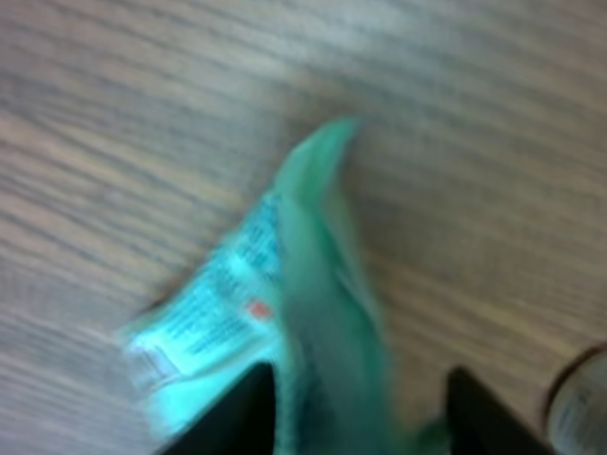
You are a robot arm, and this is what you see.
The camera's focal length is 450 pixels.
The forward distance from the fingertips along the gripper's axis to the mint-green wipes packet at (208, 328) is 0.051 m.
Relative to the end effector, the mint-green wipes packet at (208, 328) falls on the left.
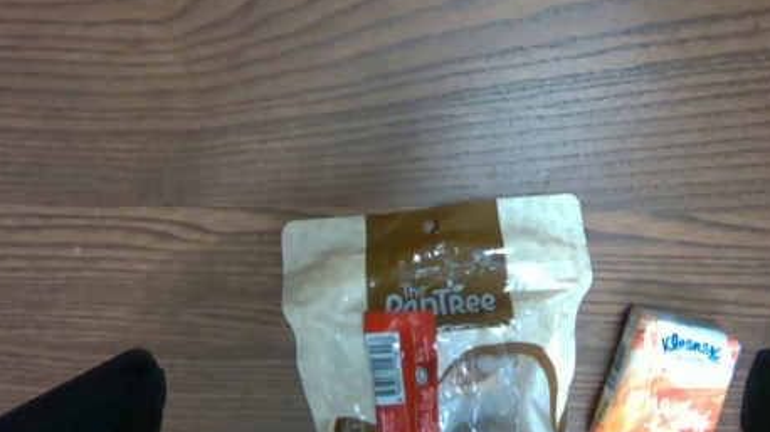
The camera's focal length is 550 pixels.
The forward distance from the fingertips along the gripper's axis to the orange kleenex pack at (675, 360) is 0.129 m.
Relative to the end effector, the orange kleenex pack at (675, 360) falls on the right.
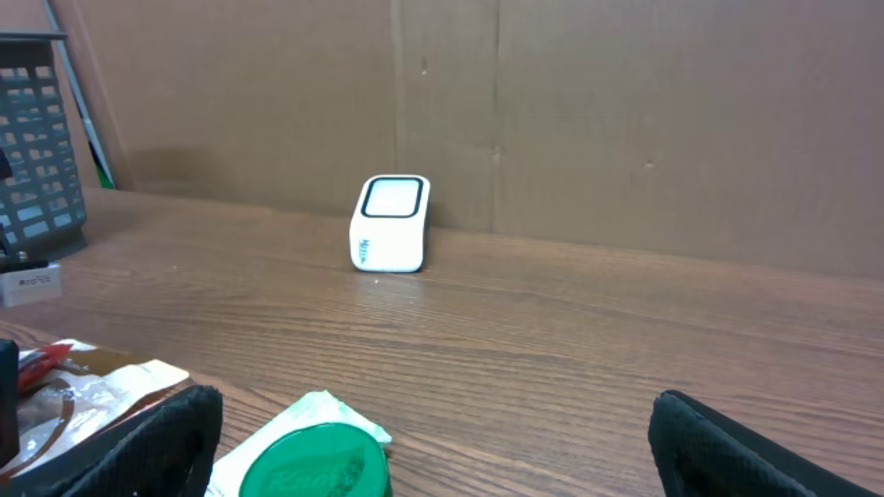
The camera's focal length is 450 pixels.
The forward distance from the fingertips along the gripper's axis to the green lid at (323, 461) is 0.076 m.
Relative to the end effector, the green lid at (323, 461) falls on the left.
